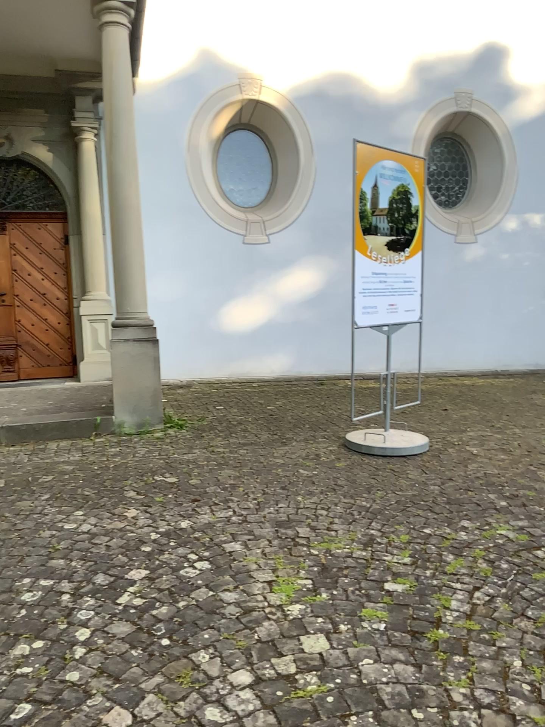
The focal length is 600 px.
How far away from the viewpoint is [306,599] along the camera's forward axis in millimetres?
2404

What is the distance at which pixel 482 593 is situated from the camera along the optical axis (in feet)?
8.02

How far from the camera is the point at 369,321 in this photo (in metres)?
4.65

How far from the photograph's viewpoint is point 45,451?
15.1ft

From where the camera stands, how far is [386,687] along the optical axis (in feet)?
6.21

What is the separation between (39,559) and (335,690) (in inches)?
59.6

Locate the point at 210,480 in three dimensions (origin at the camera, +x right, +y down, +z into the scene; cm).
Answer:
(-39, 79, 384)

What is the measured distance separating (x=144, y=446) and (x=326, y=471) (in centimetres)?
150

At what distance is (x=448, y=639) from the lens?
215 centimetres

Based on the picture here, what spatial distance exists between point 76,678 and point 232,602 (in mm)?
657

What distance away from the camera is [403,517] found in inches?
128

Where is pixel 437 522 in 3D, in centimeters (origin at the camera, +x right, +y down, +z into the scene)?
(88, 88, 318)

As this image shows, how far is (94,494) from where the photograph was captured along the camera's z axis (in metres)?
3.59

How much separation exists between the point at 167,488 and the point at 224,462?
0.60 metres

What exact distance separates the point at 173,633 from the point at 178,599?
23cm

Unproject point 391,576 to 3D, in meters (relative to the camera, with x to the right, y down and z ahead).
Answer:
(0.52, 0.95, 2.59)

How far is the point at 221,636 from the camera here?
2156mm
